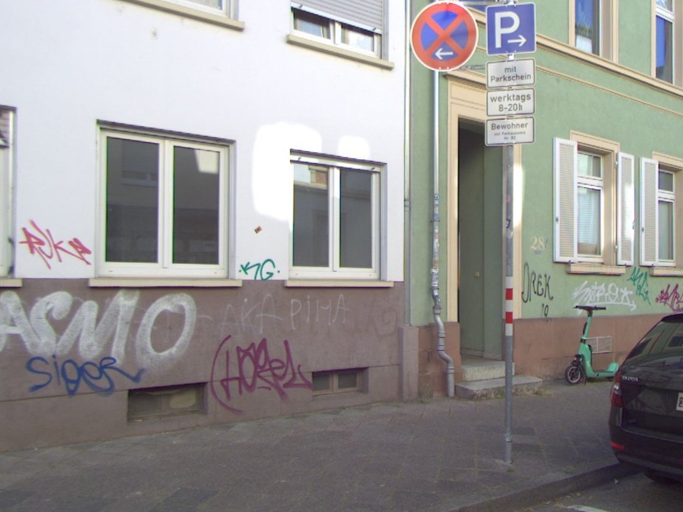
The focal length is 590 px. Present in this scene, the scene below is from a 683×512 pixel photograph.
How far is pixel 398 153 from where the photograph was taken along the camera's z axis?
7.52 meters

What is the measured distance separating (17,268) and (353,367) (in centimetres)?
372

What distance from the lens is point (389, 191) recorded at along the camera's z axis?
7.43m

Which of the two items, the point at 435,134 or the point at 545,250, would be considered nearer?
the point at 435,134

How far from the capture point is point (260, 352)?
6444mm

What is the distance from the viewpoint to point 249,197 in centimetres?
644

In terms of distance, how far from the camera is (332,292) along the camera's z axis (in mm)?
6955

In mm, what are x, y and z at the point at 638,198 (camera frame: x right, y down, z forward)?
(5325, -992, 10380)

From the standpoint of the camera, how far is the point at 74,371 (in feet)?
17.8

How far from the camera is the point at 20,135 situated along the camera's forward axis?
530 cm

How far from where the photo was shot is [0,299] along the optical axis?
17.0 feet

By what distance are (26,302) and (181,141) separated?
207 centimetres

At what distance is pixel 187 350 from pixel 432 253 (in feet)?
11.0

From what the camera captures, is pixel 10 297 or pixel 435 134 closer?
pixel 10 297

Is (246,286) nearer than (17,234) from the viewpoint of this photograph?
No

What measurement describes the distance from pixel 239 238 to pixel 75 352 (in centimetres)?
189

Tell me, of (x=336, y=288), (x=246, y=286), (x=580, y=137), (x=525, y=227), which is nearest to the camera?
(x=246, y=286)

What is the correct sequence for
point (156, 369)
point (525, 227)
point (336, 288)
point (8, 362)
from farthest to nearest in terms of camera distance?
point (525, 227) > point (336, 288) > point (156, 369) > point (8, 362)

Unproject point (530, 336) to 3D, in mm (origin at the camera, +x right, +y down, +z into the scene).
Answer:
(2842, 1160, 8739)

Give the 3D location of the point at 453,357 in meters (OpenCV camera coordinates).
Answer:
(1.49, 1.30, 7.82)

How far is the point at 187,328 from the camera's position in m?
6.03

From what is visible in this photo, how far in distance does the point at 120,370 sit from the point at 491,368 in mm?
4900

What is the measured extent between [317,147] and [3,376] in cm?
381
